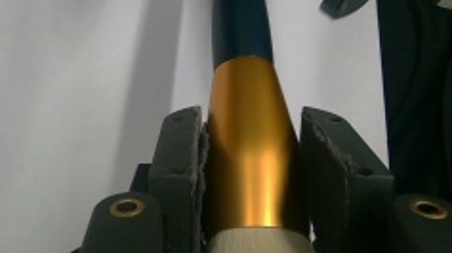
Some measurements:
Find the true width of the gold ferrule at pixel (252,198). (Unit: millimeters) 17 mm.
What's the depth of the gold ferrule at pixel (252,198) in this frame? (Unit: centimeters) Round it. 7 cm.
